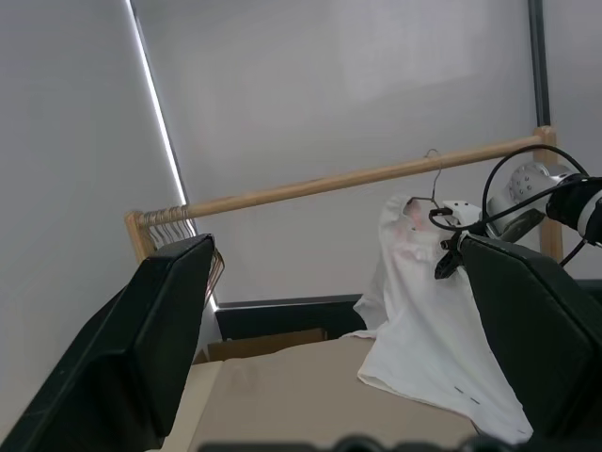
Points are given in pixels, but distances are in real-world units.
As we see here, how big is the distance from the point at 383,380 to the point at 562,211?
13.84 inches

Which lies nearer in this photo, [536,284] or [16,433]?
[16,433]

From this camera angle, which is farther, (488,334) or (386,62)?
(386,62)

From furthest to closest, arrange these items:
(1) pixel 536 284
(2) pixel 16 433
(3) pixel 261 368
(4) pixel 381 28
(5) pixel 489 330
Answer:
1. (4) pixel 381 28
2. (3) pixel 261 368
3. (5) pixel 489 330
4. (1) pixel 536 284
5. (2) pixel 16 433

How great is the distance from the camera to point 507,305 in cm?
8.4

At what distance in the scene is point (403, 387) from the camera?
547 mm

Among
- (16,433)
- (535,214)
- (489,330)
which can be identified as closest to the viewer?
(16,433)

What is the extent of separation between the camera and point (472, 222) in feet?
1.592

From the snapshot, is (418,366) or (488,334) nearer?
(488,334)

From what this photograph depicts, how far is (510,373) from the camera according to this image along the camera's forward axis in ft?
0.273

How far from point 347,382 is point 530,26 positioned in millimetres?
1020

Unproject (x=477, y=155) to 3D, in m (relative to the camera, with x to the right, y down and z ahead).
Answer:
(0.309, -0.122, 0.614)

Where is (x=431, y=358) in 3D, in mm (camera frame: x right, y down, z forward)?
(220, 211, 586)

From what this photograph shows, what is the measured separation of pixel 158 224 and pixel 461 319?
1.875 feet

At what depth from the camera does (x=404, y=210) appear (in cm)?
61.3

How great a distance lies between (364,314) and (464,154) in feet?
1.216

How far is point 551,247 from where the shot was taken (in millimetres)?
584

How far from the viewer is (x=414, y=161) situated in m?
0.674

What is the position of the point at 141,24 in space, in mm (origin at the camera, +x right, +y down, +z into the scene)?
(-539, -716, 1274)

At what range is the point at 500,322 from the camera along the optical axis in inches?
3.43

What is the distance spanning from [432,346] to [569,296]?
1.914 feet

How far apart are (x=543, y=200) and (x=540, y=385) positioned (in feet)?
1.360

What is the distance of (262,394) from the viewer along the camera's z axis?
0.615 m
